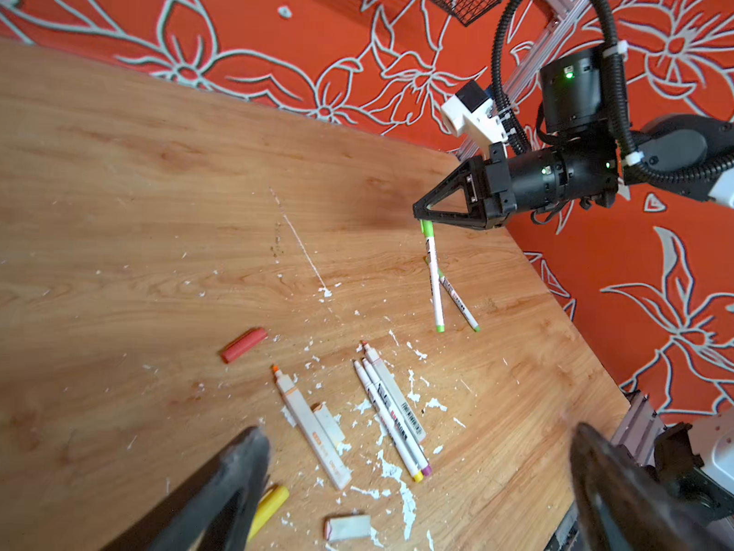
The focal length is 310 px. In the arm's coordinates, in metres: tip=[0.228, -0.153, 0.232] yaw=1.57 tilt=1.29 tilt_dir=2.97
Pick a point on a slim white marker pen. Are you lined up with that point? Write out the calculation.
Slim white marker pen: at (416, 475)
Going straight down, the gripper lands at: (255, 532)
Offset right in the picture ≈ 0.137 m
Offset up in the picture ≈ 0.047 m
Picture right, in the arm's axes = (cos(yaw), sin(yaw)) = (cos(1.57), sin(1.57)) = (0.001, 1.000)
Picture up, in the arm's axes = (-sin(yaw), cos(yaw)) = (-1.000, 0.001)
Move = offset right × picture right + offset up × picture up = 0.137 × (0.001, 1.000) + 0.047 × (-1.000, 0.001) = (-0.047, 0.137) m
New position = tip + move = (0.228, -0.153) + (-0.047, 0.137) = (0.181, -0.016) m
Length of the move = √((-0.047)² + 0.137²) = 0.145 m
Lined up (within 0.02 m)? 0.145 ≥ 0.02, so no
